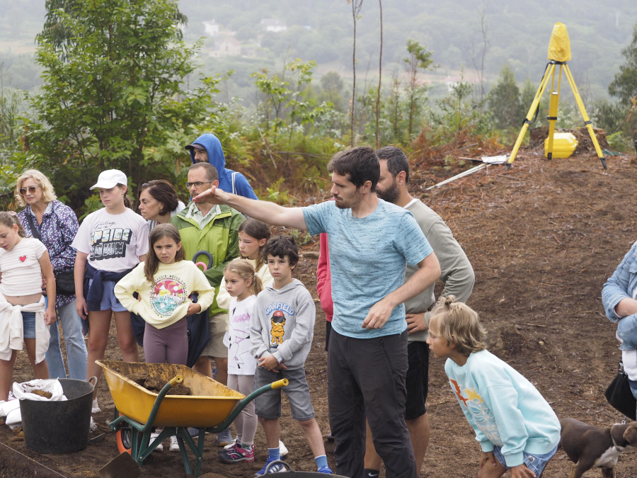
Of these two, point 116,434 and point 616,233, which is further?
point 616,233

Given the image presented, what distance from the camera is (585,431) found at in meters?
3.30

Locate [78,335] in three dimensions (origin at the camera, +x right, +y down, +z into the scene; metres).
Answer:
(-1.90, 0.76, 4.97)

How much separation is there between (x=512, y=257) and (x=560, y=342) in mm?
1918

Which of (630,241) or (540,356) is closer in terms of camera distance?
(540,356)

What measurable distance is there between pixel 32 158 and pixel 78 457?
5400mm

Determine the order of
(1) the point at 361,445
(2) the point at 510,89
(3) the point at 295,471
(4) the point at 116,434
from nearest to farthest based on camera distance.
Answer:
(3) the point at 295,471 < (1) the point at 361,445 < (4) the point at 116,434 < (2) the point at 510,89

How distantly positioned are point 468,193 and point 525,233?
1402mm

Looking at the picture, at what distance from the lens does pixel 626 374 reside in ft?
10.3

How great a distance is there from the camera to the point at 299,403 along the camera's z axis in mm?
3736

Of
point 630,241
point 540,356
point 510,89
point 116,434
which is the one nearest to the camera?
point 116,434

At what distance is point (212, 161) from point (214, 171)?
0.56 metres

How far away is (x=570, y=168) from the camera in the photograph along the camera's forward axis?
966 cm

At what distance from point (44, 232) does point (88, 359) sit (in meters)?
1.06

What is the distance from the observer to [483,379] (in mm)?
2793

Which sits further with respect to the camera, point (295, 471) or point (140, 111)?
point (140, 111)

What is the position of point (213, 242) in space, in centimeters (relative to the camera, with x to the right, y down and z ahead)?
(-73, 2, 439)

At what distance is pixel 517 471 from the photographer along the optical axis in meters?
2.72

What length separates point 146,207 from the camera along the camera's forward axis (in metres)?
4.54

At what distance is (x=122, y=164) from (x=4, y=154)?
330 cm

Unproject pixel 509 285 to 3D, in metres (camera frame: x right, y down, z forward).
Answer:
(2.10, 0.51, 6.89)

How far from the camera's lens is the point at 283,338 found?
12.4ft

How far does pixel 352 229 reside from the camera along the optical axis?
9.62 ft
